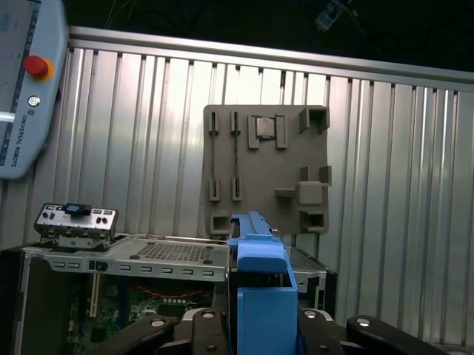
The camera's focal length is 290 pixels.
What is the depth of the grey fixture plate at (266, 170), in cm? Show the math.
Physical size ≈ 20.6 cm
Opposite edges: (202, 171), (330, 168)
Size in pixels = √((330 - 202)² + (171 - 168)²) = 128 px
Distance from the camera = focal length · physical size / size in pixels = 290 · 20.6 / 128 = 46.7 cm
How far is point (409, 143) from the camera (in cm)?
51.9
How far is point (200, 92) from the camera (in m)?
0.496
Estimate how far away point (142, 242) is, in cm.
41.2
